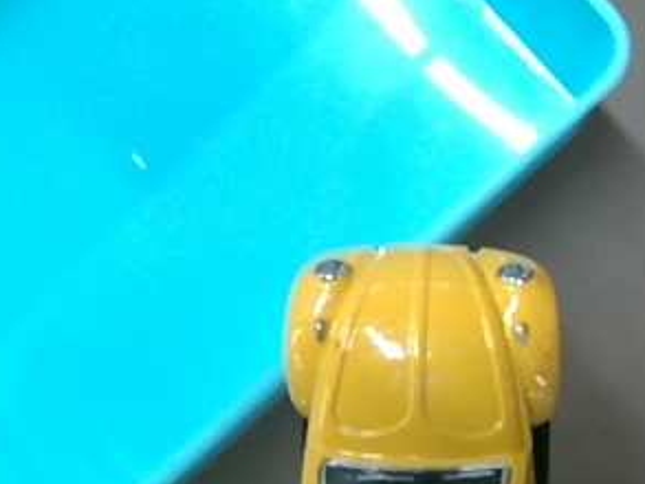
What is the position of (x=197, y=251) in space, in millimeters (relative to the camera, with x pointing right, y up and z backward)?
(-49, -4, -360)

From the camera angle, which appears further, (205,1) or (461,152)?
(205,1)

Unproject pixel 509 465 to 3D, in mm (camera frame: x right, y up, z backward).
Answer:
(31, -37, -135)

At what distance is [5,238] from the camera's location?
15.17 inches

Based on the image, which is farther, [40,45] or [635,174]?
[40,45]

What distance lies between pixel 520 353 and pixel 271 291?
21.6cm

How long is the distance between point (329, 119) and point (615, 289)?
0.13 m

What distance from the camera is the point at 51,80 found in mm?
382

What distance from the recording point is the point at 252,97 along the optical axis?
356 millimetres

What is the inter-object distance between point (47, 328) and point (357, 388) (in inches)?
10.42

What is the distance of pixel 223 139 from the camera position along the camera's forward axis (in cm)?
35.9

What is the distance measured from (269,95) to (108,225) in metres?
0.09

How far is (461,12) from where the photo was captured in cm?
33.3

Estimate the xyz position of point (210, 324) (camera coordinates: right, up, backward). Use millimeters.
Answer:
(-44, -34, -357)

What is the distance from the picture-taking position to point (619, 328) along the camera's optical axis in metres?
0.31

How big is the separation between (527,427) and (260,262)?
22.2 centimetres

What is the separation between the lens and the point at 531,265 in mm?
151

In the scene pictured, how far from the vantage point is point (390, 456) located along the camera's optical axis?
13.7 centimetres

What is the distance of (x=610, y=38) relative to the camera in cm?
22.2

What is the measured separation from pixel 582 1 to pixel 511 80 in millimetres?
103

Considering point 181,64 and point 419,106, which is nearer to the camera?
point 419,106

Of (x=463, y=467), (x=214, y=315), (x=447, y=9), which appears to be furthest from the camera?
(x=214, y=315)

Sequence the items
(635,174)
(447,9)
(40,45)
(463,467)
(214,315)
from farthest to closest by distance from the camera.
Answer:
1. (40,45)
2. (214,315)
3. (447,9)
4. (635,174)
5. (463,467)
